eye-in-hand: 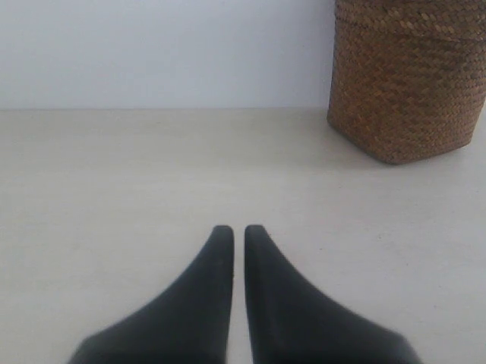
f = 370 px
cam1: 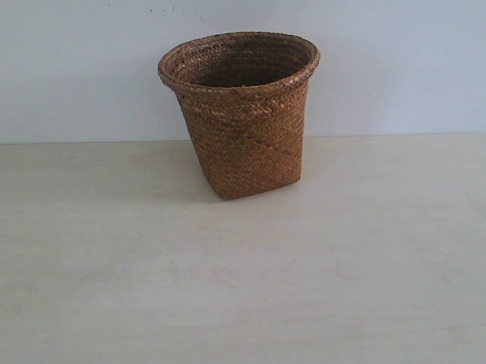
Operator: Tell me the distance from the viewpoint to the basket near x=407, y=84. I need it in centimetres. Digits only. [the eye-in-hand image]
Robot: 45.2
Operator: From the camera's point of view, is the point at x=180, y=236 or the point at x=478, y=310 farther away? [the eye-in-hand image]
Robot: point at x=180, y=236
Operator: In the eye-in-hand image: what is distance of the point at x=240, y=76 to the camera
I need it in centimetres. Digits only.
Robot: 64.7
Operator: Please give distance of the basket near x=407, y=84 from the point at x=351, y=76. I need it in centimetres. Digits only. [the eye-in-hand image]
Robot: 7.6
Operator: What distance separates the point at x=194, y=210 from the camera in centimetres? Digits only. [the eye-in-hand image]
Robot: 42.4
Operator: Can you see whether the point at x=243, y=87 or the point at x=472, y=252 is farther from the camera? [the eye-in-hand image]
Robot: point at x=243, y=87
